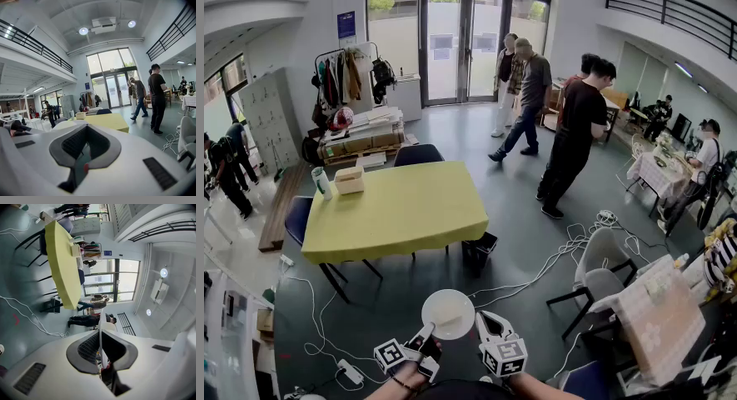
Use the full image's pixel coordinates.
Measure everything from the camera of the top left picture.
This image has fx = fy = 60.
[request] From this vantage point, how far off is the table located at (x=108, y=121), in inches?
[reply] Approximately 37.7 in.
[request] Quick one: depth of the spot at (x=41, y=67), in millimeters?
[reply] Close to 1327 mm.
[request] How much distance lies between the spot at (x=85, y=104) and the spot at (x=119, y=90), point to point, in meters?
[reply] Roughly 2.447 m in a straight line.
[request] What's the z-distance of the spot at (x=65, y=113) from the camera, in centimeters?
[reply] 367.4 cm from the camera.
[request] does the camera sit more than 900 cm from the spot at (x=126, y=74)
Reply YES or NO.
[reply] NO
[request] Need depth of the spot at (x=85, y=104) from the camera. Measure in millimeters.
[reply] The spot at (x=85, y=104) sits about 3491 mm away.
